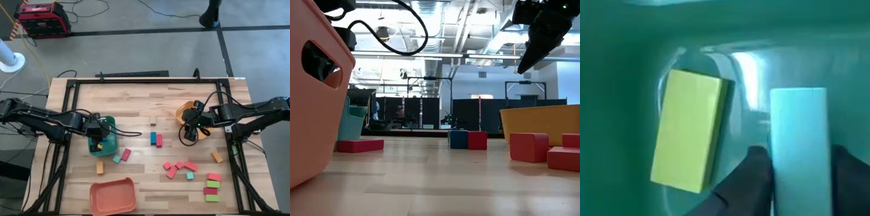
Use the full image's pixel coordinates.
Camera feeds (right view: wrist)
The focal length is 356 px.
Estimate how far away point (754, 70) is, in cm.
18.6
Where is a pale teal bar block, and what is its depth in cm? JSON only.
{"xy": [800, 140], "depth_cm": 9.3}
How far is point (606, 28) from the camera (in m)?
0.15
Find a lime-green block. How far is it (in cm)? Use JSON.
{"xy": [688, 131], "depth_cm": 17.8}
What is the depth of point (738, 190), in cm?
7.5
